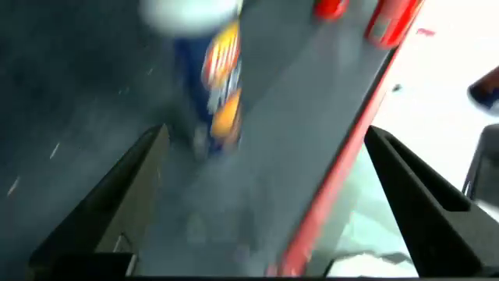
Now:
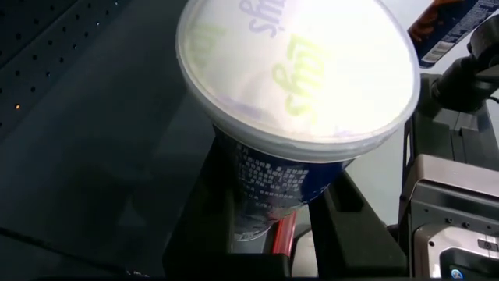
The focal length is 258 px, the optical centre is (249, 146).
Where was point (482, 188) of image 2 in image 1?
out of view
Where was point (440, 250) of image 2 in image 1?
out of view
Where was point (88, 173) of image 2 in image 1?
[180, 149]
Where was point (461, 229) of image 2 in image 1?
out of view
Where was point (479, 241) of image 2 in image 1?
out of view
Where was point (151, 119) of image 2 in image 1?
hidden
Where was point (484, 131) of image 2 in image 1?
out of view
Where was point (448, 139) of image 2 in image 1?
out of view
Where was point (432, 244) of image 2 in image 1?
out of view
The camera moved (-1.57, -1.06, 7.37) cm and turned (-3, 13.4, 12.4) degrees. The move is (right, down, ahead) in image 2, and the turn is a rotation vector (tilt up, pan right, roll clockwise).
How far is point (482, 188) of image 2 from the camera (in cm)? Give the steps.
Match in image 1: out of view, so can't triangulate
Depth ≈ 40.9 cm
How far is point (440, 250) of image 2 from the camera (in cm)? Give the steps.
Match in image 1: out of view, so can't triangulate
Depth ≈ 37.3 cm
